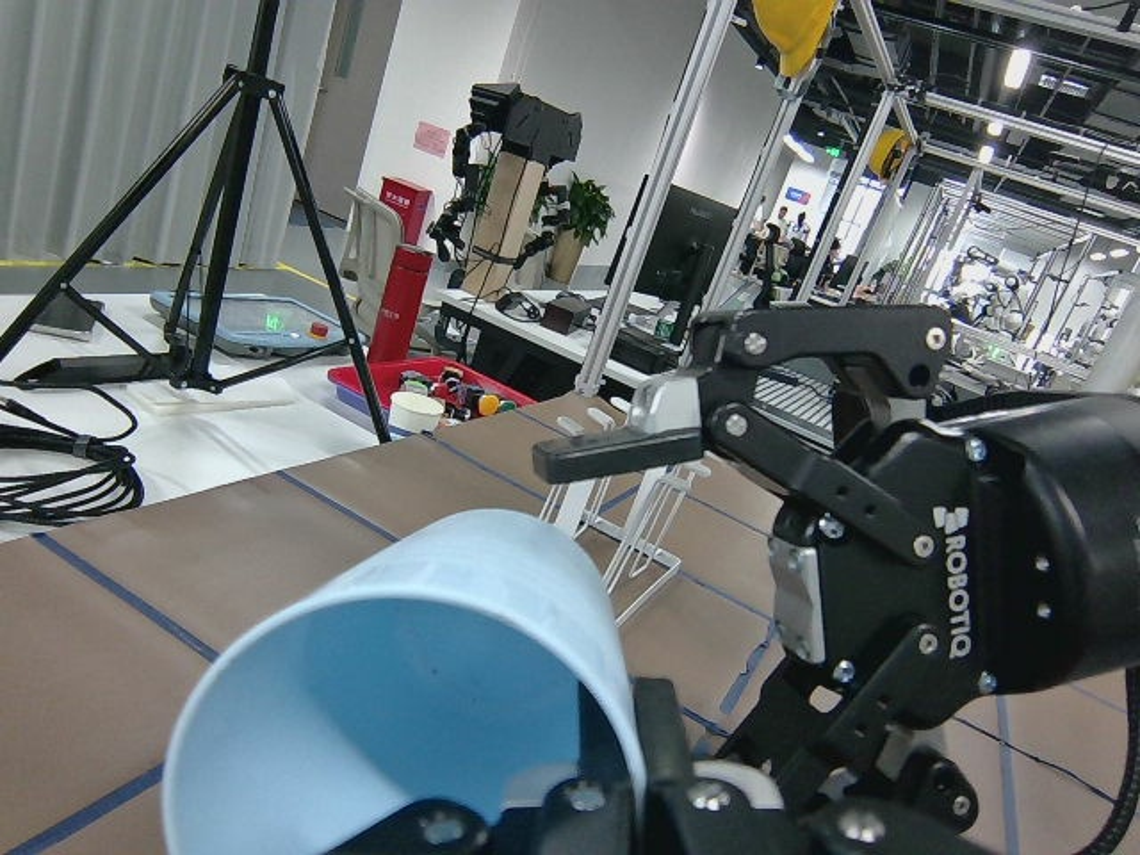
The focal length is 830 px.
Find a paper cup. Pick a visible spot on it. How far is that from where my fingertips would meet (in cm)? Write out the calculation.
Where the fingertips would meet: at (638, 727), depth ≈ 16.0 cm
Paper cup: at (414, 410), depth ≈ 108.6 cm
Ahead = object depth - fingertip depth = 108.6 - 16.0 = 92.6 cm
Right of the fingertips ≈ -22.3 cm
Down from the fingertips ≈ -8.4 cm
Total distance = √(ahead² + right² + down²) = √(92.6² + (-22.3)² + (-8.4)²) = 95.6 cm
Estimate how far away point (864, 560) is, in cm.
20.7
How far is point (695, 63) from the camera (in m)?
1.259
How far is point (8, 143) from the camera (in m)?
3.250
